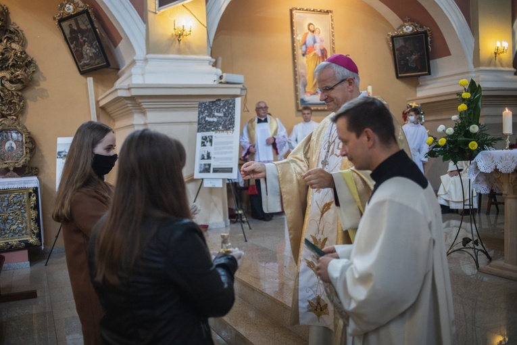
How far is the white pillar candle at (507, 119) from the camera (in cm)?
417.2
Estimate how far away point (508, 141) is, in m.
4.289
